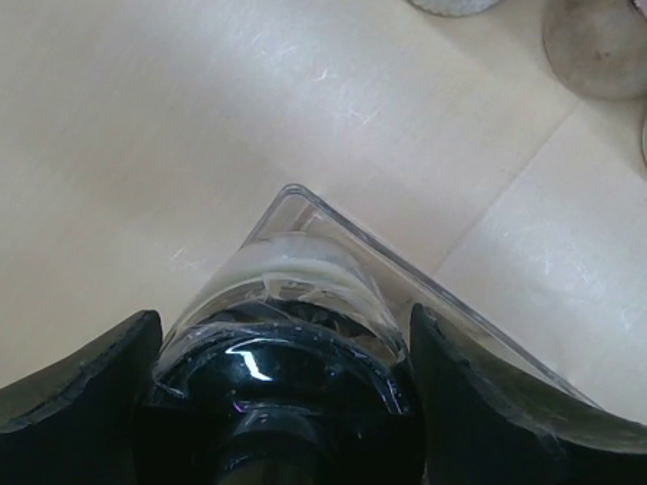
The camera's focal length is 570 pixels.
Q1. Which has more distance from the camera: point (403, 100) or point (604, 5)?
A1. point (403, 100)

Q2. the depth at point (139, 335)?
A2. 12.2 cm

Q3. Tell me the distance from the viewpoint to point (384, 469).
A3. 10.7 cm

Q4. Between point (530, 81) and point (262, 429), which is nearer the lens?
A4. point (262, 429)

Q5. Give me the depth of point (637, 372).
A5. 26.6 cm

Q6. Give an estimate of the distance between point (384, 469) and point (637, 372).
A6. 20.8 cm

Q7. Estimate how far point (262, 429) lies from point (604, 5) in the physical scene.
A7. 19.4 cm

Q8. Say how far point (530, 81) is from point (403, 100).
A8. 5.7 cm

